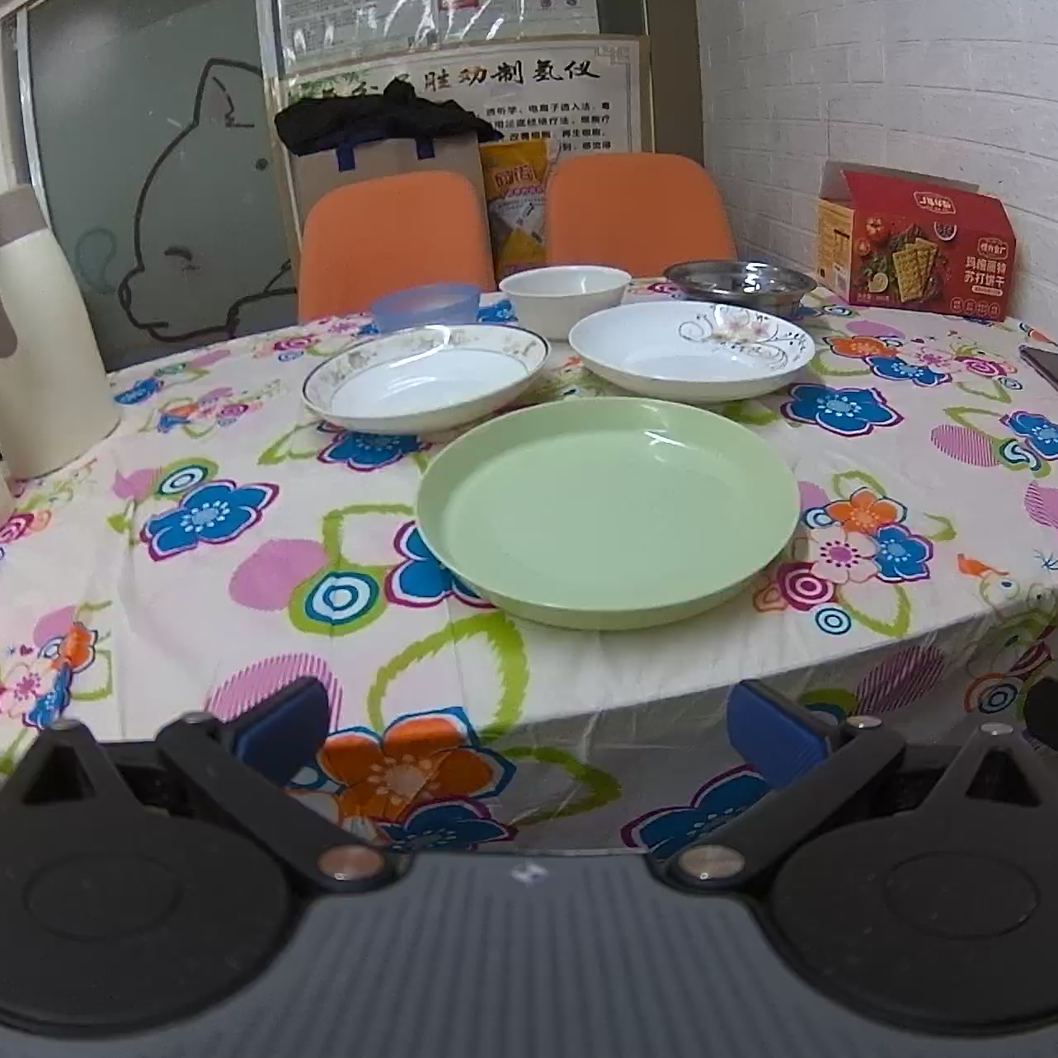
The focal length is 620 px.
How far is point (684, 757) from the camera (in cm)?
22.5
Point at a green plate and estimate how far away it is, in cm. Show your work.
Pixel: (608, 514)
Endpoints: (416, 514), (799, 514)
Span in the image = 799 - 416 = 383 px
Actual span ≈ 17.7 cm
Depth = focal length * actual span / span in the image = 620 * 17.7 / 383 = 28.7 cm
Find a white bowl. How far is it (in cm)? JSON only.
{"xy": [563, 298], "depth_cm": 46.8}
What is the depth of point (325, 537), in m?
0.30
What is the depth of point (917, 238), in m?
0.53
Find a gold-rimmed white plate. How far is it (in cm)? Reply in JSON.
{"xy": [425, 378], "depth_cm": 45.5}
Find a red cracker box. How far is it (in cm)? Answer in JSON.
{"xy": [920, 246], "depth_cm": 53.0}
